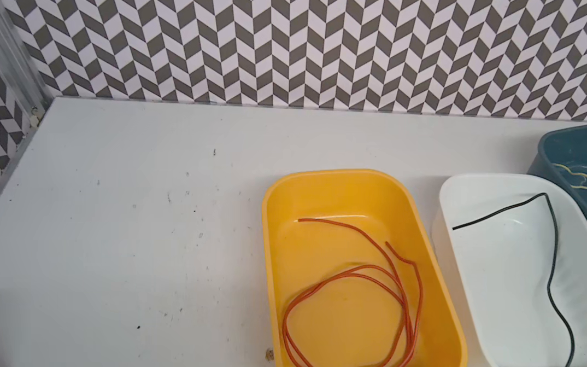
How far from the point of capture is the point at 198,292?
0.385m

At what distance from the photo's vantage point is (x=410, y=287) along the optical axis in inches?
15.33

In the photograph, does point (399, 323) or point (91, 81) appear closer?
point (399, 323)

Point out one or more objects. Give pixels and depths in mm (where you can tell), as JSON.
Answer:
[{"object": "white tray", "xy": [447, 225], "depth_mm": 383}, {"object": "yellow tray", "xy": [271, 230]}]

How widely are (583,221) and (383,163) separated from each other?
25.3 centimetres

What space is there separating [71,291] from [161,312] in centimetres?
9.5

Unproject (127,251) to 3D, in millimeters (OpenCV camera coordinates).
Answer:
(-184, 76, 415)

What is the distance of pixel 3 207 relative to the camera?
0.452 m

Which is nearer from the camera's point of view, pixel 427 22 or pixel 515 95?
pixel 427 22

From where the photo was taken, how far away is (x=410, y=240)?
393mm

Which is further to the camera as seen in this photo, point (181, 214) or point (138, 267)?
point (181, 214)

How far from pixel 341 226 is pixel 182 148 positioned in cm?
25.3

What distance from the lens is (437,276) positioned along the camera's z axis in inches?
13.40

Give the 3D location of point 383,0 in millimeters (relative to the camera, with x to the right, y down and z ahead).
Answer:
(132, -236, 560)

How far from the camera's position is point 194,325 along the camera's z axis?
35.8 cm

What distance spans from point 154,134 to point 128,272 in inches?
8.97

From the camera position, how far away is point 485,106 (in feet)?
2.165

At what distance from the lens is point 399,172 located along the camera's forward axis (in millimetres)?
541
